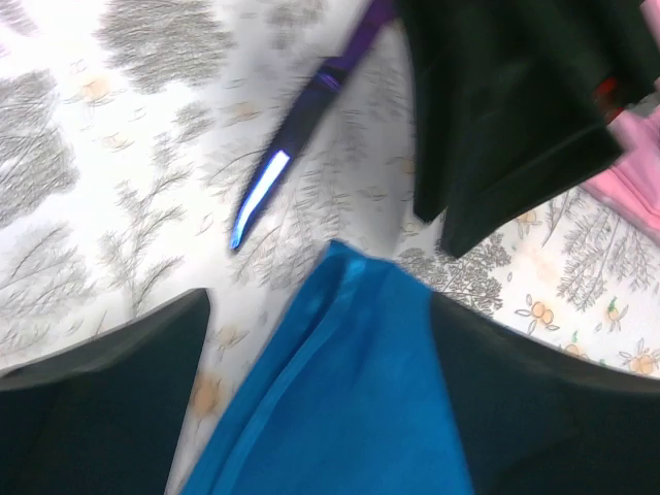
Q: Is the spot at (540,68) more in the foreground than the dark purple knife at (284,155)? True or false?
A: true
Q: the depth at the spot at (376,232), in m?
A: about 0.224 m
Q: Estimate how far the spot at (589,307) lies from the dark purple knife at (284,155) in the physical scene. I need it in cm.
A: about 21.5 cm
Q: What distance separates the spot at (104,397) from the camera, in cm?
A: about 7.8 cm
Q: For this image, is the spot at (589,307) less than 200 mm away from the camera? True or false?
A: false
